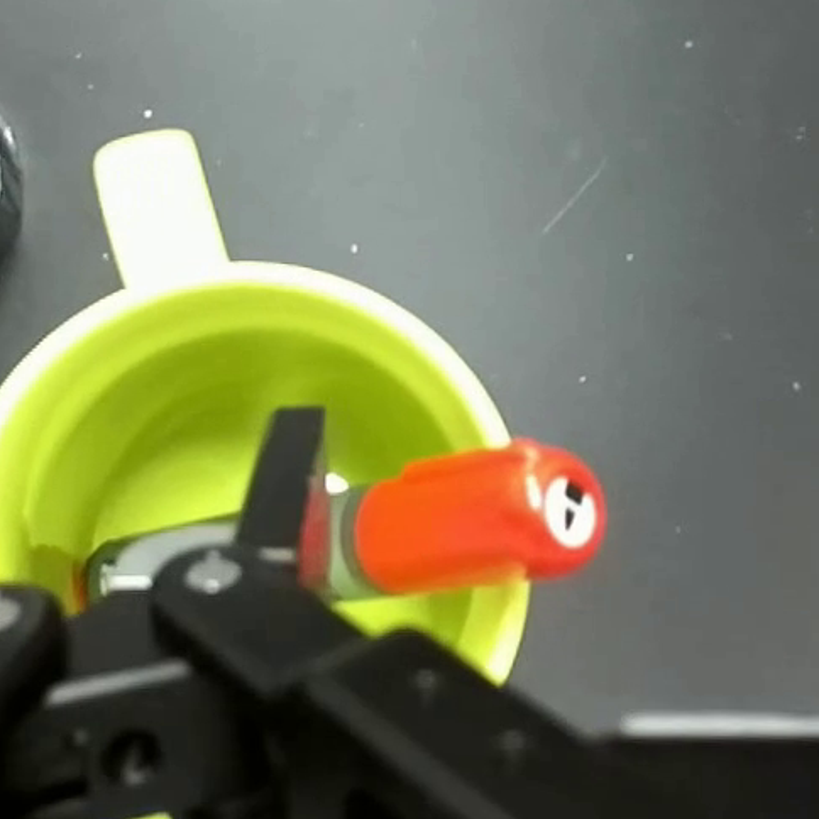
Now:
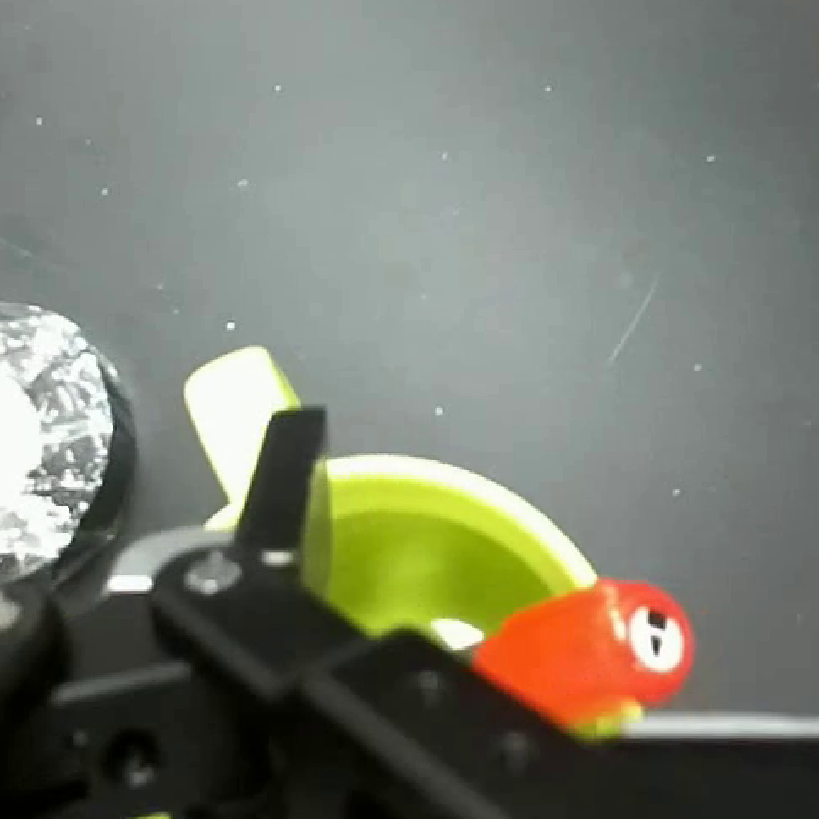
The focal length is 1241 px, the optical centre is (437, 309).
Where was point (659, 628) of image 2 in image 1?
[574, 502]
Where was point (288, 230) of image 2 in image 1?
[228, 24]
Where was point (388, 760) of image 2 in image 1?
on the gripper
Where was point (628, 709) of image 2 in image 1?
[519, 576]
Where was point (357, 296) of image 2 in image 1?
[290, 110]
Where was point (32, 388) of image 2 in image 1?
out of view
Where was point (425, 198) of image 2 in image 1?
[382, 21]
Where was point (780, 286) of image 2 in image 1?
[730, 190]
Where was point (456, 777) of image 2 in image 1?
on the gripper
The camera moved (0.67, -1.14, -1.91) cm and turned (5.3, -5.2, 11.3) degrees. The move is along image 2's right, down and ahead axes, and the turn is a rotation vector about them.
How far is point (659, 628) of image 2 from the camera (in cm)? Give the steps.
Match in image 1: (574, 502)
Lens distortion: small
With the camera's turn undone = (574, 502) rotated by (-5.3, 5.2, -11.3) degrees = (741, 582)
Disparity in x = 741 - 659 = 82 px
Pixels from centre = 741 - 437 = 304 px
Depth = (focal length · move right - pixels from centre · move ahead) / disparity = (1241 · 0.67 - 304 · (-1.91)) / 82 = (831.47 - (-580.64)) / 82 = 1412.11 / 82 = 17.2 cm
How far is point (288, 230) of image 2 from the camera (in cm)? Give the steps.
Match in image 1: (228, 24)
Lens distortion: small
With the camera's turn undone = (228, 24) rotated by (-5.3, 5.2, -11.3) degrees = (305, 179)
Disparity in y = 179 - 230 = -51 px
Pixels from centre = 179 - 309 = -130 px
Depth = (focal length · move down - pixels from centre · move ahead) / disparity = (1241 · (-1.14) - (-130) · (-1.91)) / (-51) = (-1414.74 - 248.3) / (-51) = -1663.04 / (-51) = 32.6 cm
